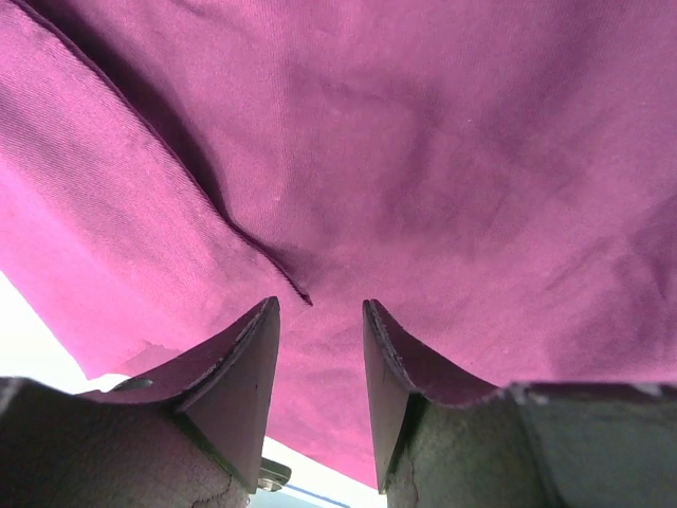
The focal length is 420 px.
* **camera range to the spot at [178, 140]:** 0.15 metres
* **dark purple cloth wrap in view:** Yes
* **measured depth of the spot at [156, 165]:** 0.15 metres
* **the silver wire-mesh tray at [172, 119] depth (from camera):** Not in frame
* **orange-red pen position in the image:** No orange-red pen in this image
